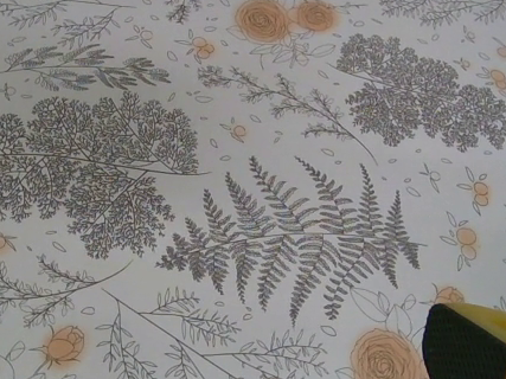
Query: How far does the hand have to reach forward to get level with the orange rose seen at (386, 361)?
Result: ~110 millimetres.
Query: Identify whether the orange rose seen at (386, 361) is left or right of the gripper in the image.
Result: Right.
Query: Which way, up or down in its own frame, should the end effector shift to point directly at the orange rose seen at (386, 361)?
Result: Down.
